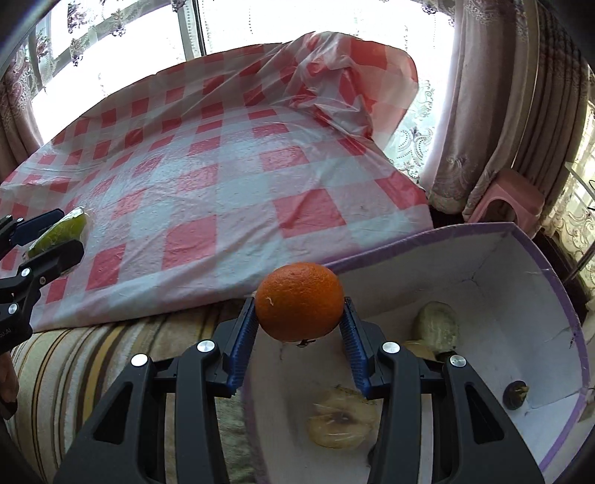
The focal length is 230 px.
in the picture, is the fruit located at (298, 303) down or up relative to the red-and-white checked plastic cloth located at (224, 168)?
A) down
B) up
A) down

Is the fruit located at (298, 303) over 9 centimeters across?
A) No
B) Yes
A) No

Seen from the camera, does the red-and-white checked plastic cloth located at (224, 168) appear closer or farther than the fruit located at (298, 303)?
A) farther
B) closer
A) farther

